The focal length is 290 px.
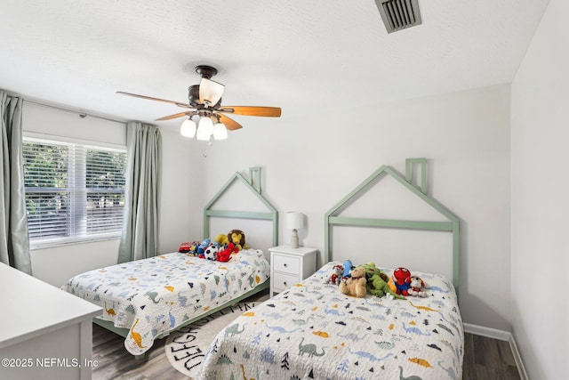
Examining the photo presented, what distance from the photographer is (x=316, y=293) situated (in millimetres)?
2449

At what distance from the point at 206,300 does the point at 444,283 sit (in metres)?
2.23

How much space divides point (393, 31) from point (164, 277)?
2.91 metres

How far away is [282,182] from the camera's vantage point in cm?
395

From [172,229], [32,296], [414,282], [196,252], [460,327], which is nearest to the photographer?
[32,296]

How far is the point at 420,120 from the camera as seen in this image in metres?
3.03

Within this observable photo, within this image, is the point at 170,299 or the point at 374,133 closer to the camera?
the point at 170,299

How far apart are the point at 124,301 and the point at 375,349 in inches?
80.5

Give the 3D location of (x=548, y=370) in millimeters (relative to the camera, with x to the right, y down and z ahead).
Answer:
(1427, 977, 1573)

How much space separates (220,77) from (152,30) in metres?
0.80

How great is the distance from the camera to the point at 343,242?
3.45 meters

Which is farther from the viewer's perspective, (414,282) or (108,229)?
(108,229)

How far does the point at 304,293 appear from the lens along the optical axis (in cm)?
244

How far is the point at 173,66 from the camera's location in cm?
232

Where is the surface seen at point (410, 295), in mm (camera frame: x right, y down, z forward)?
(1026, 862, 2369)

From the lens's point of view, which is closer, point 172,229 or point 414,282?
point 414,282

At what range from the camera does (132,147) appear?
13.2 feet

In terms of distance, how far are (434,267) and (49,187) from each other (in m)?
4.35

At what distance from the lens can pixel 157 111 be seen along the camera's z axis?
365cm

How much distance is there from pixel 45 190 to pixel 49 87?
1.23m

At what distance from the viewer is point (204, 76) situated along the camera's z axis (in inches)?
93.4

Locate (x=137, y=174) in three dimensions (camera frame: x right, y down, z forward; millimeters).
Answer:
(-2069, -212, 4086)

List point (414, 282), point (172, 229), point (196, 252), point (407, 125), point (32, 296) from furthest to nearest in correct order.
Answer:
point (172, 229), point (196, 252), point (407, 125), point (414, 282), point (32, 296)
